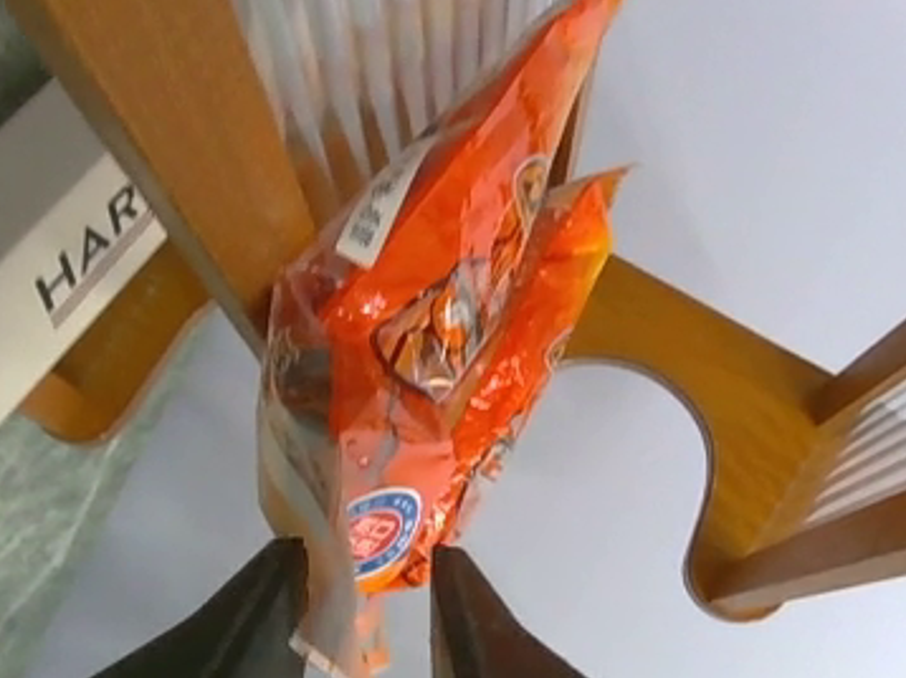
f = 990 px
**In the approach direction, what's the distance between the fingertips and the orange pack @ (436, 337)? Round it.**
Approx. 2 inches

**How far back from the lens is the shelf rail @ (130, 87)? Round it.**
Approx. 4 inches

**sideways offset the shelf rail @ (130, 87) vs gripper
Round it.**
Left: 1 inch

